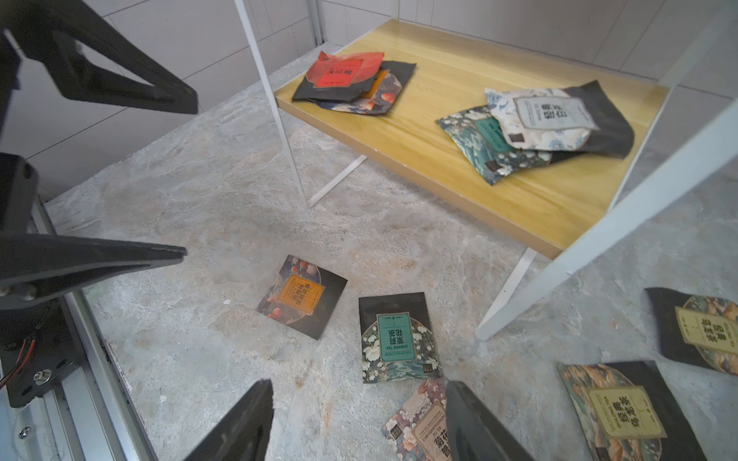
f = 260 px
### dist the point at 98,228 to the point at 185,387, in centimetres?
roughly 32.9 centimetres

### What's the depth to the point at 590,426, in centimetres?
23.2 centimetres, roughly.

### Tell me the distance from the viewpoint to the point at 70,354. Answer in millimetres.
It's roughly 307 millimetres from the lens.

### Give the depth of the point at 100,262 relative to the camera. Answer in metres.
About 0.130 metres.

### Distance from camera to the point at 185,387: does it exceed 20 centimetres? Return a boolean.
true

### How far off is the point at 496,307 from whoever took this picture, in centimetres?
The camera is 29.5 centimetres from the point at 496,307.

